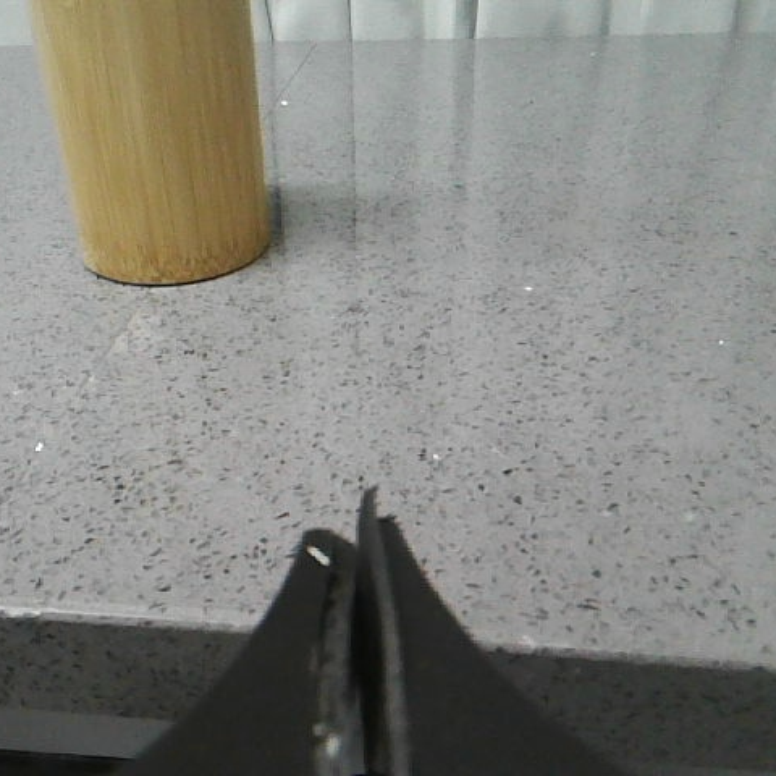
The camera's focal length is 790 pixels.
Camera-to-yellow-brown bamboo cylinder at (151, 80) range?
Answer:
27.6cm
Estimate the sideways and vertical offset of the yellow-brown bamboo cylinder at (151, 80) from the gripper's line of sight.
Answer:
left: 6.9cm / up: 6.7cm
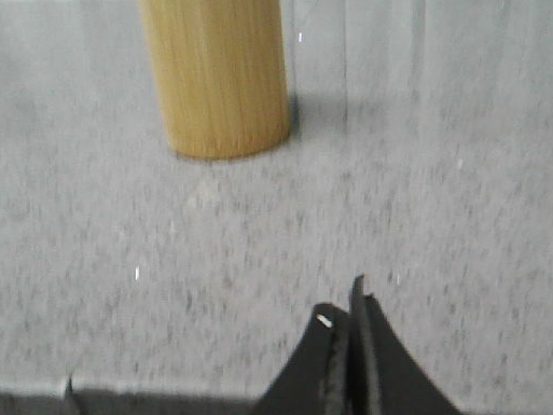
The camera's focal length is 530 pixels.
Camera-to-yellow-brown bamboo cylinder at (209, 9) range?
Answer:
27.6cm
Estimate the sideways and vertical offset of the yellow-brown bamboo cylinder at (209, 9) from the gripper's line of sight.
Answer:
left: 7.0cm / up: 6.5cm
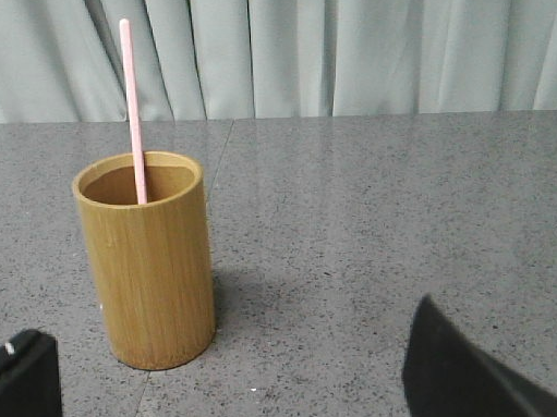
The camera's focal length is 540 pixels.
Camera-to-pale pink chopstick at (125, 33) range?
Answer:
31.9cm
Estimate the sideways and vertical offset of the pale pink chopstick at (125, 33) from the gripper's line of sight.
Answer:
left: 5.9cm / up: 6.1cm
